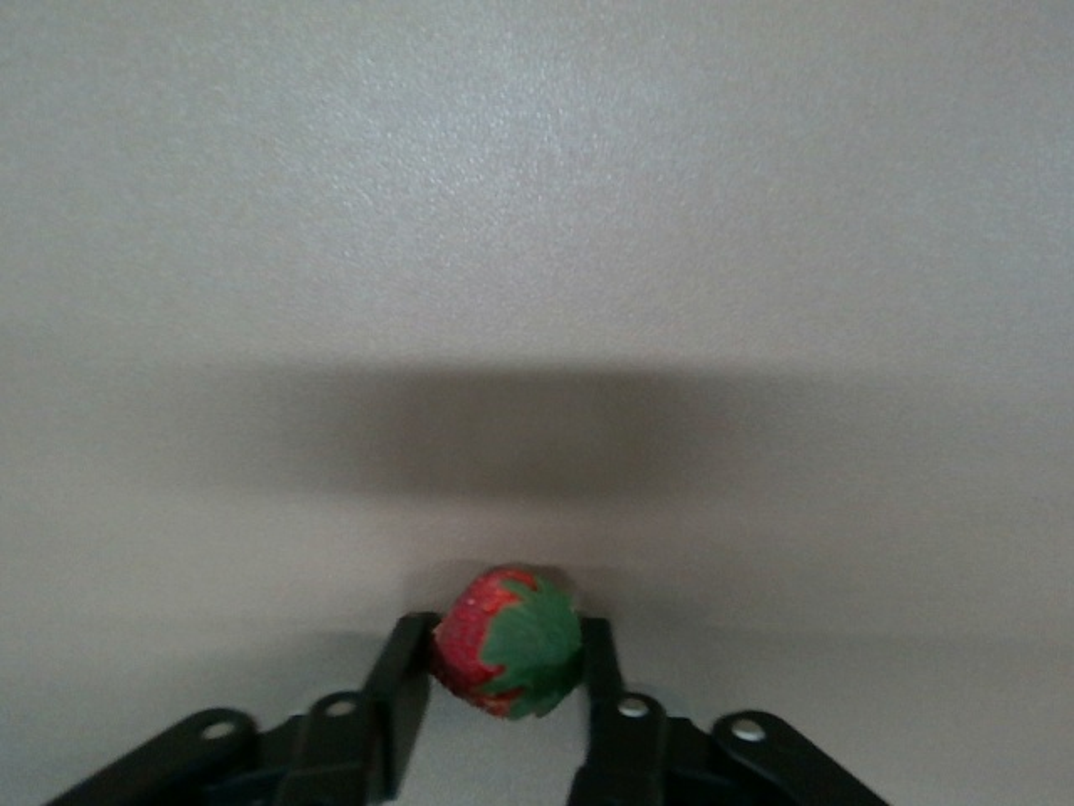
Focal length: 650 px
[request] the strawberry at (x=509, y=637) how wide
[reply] about 3.2 cm
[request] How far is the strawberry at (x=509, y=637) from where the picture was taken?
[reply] about 13.7 cm
